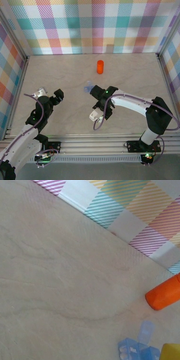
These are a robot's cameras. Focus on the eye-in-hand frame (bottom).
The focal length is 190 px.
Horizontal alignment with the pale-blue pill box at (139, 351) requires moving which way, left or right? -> Right, I think.
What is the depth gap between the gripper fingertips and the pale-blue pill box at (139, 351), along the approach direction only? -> The pale-blue pill box at (139, 351) is 16.7 cm ahead.
